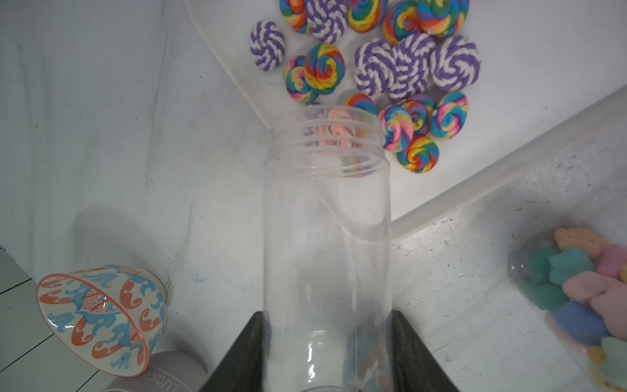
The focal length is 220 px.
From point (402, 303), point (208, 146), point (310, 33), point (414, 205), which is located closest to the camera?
point (310, 33)

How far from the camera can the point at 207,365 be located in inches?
11.29

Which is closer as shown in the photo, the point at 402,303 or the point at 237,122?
the point at 237,122

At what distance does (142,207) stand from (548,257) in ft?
1.086

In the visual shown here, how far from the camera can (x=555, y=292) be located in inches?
5.23

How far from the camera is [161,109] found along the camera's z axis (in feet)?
0.570

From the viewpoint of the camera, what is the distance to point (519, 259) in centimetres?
16.3

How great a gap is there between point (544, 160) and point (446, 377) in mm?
146

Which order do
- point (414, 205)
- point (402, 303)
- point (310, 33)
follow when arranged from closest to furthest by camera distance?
point (310, 33), point (414, 205), point (402, 303)

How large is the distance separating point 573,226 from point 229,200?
25.8cm

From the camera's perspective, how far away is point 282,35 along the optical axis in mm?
139

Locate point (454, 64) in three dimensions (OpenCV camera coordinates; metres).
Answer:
(0.073, -0.070, 0.123)

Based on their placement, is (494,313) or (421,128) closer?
(421,128)

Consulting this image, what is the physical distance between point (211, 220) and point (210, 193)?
2.6cm

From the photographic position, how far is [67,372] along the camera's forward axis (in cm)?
32.3

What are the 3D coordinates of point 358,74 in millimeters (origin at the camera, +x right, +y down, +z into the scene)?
(21, -70, 135)

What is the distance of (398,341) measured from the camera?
0.252ft

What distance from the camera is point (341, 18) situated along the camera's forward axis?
0.129 meters

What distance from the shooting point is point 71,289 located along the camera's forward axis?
0.731 feet

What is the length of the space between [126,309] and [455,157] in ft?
0.971

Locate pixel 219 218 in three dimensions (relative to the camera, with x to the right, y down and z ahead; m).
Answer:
(-0.096, 0.018, 0.201)

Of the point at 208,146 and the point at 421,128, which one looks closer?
the point at 421,128
